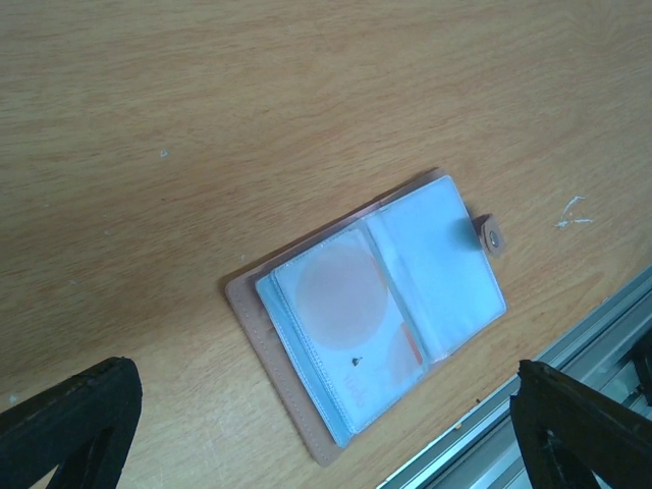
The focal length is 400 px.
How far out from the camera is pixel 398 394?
0.213 m

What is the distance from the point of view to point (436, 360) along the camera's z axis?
23.0 centimetres

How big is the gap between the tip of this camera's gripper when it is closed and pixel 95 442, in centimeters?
5.0

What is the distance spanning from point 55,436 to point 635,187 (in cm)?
44.8

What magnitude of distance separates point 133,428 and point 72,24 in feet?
0.565

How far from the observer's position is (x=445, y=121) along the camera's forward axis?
10.40 inches

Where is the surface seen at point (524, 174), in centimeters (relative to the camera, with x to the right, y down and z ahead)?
(14.9, -4.9, 29.3)

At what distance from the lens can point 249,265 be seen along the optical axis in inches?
7.71

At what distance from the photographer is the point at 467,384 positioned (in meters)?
0.249

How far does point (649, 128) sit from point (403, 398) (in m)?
0.368

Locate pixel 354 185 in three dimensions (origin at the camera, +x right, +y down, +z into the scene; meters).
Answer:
(0.018, -0.032, 0.227)

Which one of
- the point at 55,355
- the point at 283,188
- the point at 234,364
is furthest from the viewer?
the point at 283,188

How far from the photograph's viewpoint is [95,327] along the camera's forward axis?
16.4 centimetres

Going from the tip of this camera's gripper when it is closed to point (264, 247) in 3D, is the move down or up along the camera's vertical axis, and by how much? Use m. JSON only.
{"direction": "up", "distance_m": 0.031}

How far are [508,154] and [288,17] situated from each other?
17.9cm

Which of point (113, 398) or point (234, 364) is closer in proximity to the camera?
point (113, 398)

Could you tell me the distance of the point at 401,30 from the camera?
25.6 cm

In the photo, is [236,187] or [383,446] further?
[383,446]

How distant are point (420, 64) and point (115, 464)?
262mm

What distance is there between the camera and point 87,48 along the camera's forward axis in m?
0.174

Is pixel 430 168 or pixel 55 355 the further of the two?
pixel 430 168

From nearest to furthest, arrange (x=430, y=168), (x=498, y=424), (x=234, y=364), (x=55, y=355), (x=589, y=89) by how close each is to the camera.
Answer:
(x=55, y=355) < (x=234, y=364) < (x=430, y=168) < (x=498, y=424) < (x=589, y=89)

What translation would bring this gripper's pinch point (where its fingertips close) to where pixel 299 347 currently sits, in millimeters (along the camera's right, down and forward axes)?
(-12, 17, 97)

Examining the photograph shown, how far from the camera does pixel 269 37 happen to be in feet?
0.701

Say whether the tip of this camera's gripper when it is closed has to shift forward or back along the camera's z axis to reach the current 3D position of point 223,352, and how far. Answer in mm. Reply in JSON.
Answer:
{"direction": "forward", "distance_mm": 91}

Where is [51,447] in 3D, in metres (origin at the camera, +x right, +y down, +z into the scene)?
(-0.045, 0.035, 0.066)

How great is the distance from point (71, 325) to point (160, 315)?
0.111 ft
